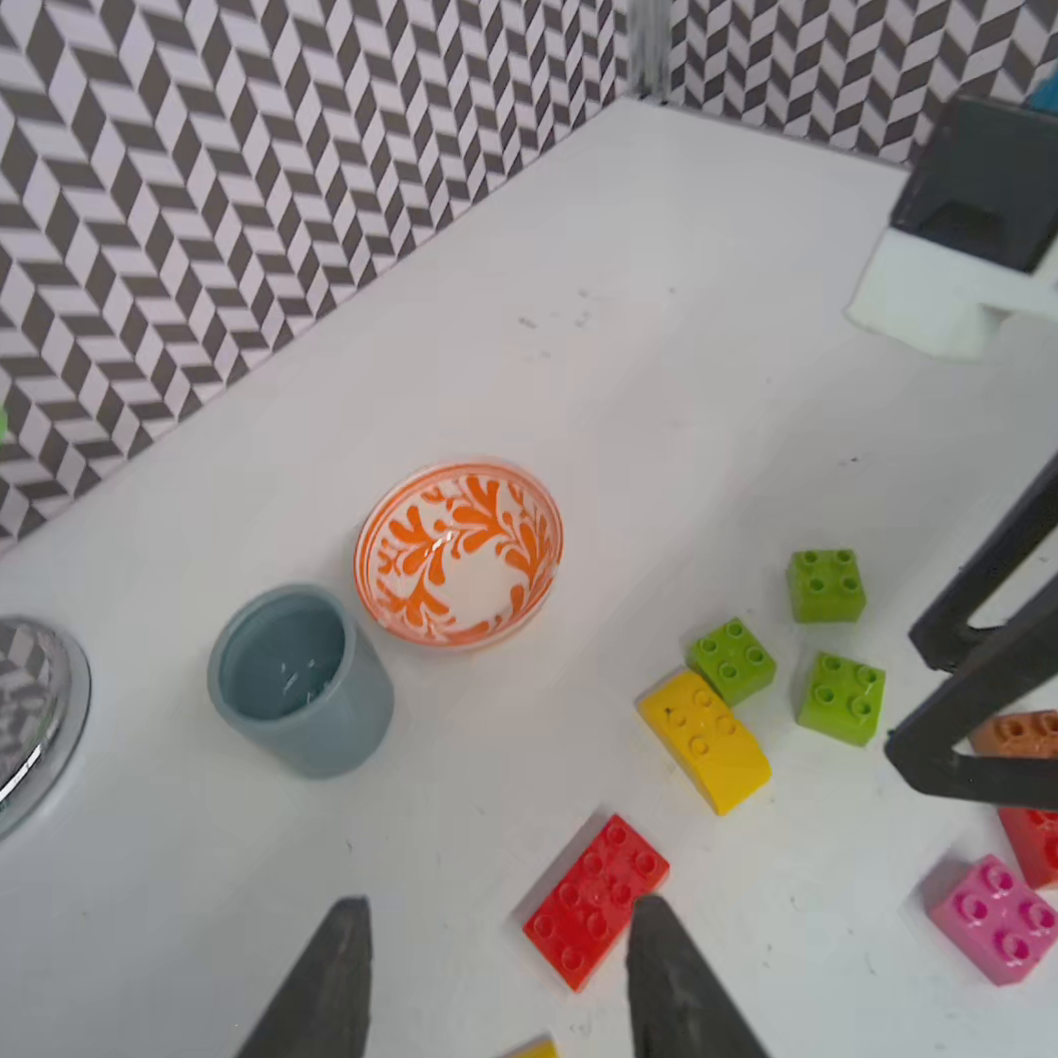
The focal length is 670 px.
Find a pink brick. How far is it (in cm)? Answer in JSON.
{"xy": [1003, 927], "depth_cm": 26.3}
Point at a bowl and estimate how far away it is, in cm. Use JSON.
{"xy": [462, 539], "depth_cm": 41.3}
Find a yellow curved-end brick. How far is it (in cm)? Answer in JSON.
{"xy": [716, 751], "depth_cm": 31.8}
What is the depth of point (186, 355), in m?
0.562
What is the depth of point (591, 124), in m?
0.688
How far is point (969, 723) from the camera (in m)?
0.170
